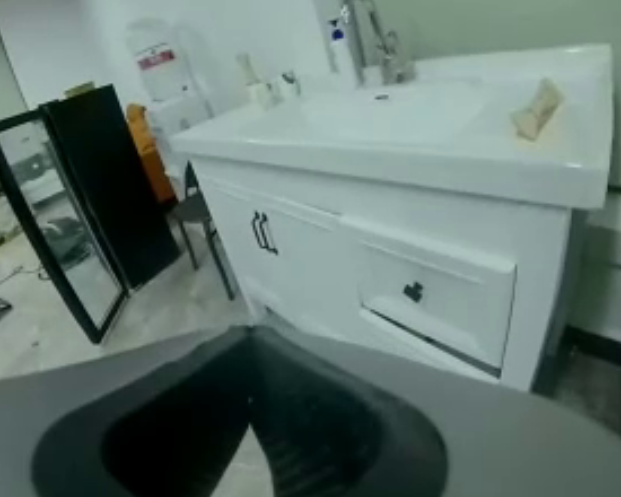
Question: How far from the camera would you say the spot at pixel (x=10, y=96) is?
Options: 1702 mm | 2918 mm | 5003 mm
Answer: 2918 mm

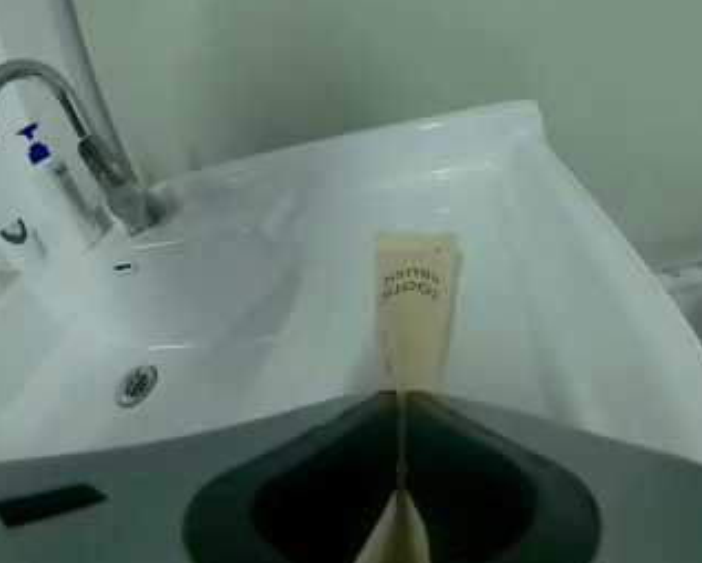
Question: How far from the camera would you say the counter located at (x=581, y=287) is?
Options: 87 mm | 148 mm
Answer: 148 mm

